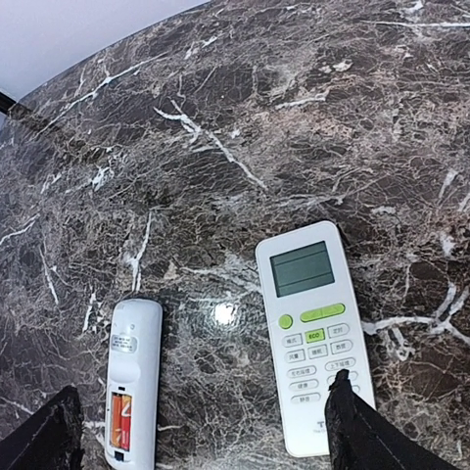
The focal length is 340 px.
<question>Horizontal direction for moving the orange battery at (125, 416) to the long white remote at (312, 313)? (left/right)</question>
<answer>right</answer>
<question>Does the long white remote at (312, 313) need to move down or up in the image so that it reaches the orange battery at (125, 416)?</question>
<answer>down</answer>
